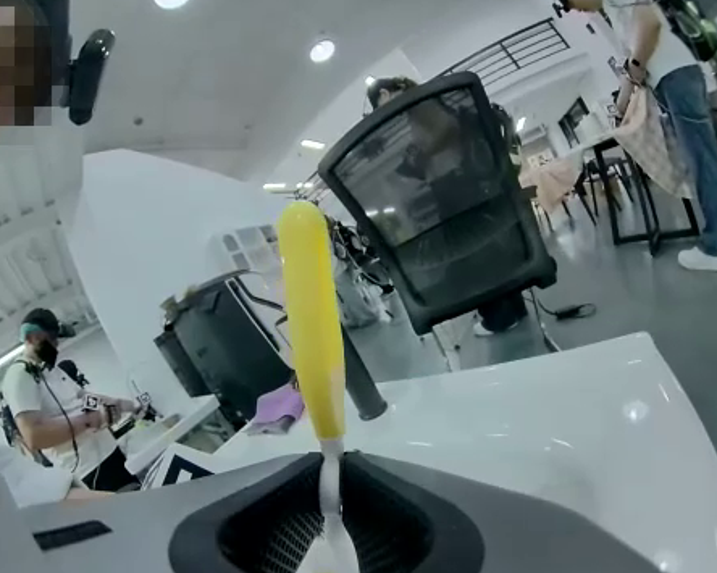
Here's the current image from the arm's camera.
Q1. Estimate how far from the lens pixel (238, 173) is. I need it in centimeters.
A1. 520.1cm

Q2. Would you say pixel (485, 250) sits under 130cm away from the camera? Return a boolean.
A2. true

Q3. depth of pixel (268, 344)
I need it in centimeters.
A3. 145.5cm

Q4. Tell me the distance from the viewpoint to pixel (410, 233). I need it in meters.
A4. 0.734m

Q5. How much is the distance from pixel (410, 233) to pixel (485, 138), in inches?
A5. 12.9in

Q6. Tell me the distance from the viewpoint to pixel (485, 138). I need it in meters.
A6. 0.564m

